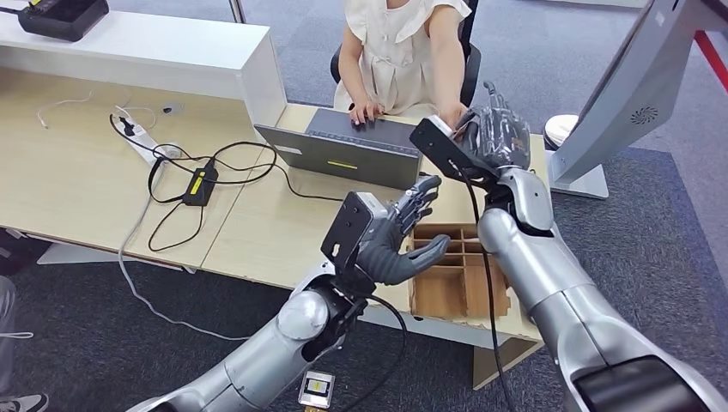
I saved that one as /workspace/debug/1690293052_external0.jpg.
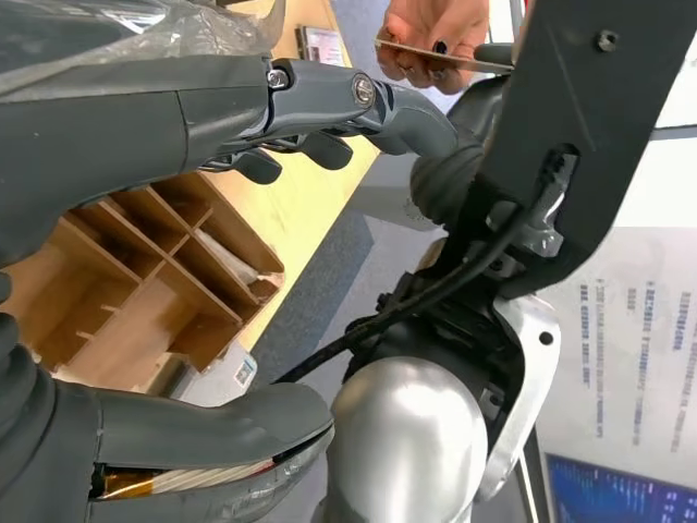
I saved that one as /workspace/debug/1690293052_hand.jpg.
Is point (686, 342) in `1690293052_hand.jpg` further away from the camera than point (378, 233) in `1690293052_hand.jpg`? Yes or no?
yes
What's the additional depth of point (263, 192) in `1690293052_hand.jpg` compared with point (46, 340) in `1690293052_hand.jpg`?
by 0.20m
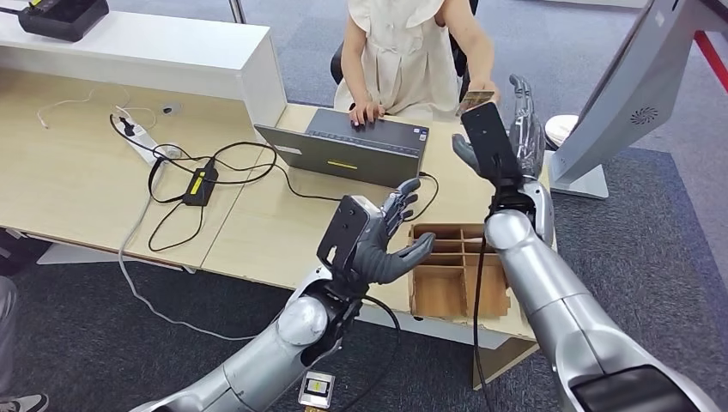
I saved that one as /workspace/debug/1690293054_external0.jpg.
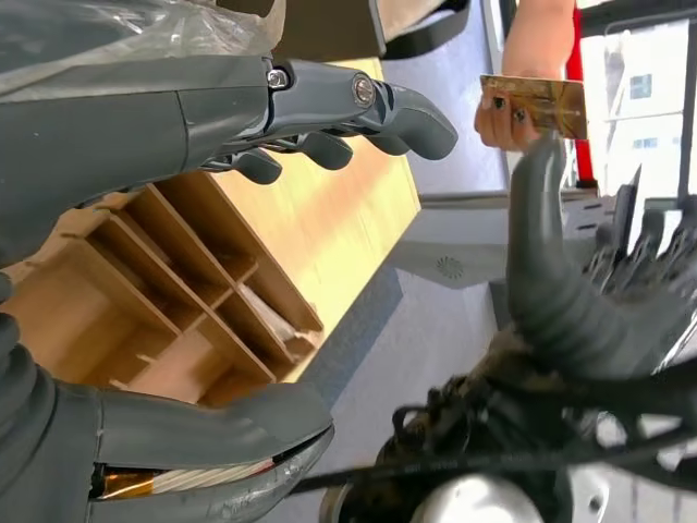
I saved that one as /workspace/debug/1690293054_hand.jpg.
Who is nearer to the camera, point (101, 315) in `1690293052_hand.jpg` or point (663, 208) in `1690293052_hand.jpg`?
Point (101, 315) in `1690293052_hand.jpg` is nearer.
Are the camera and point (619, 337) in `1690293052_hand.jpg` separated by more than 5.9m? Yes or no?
no
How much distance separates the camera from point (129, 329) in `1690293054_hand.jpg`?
0.34m.
